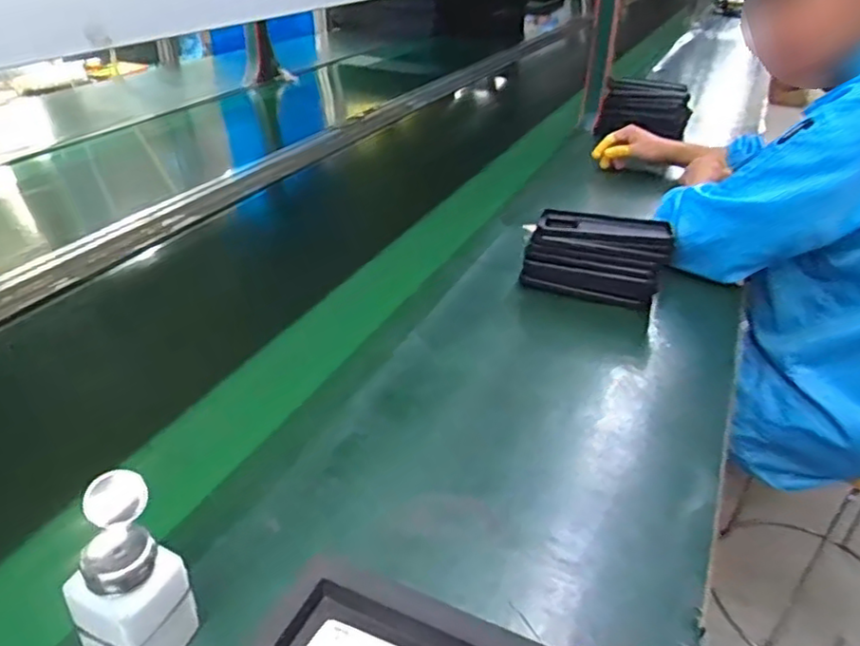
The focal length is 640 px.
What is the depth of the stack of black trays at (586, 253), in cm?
86.2
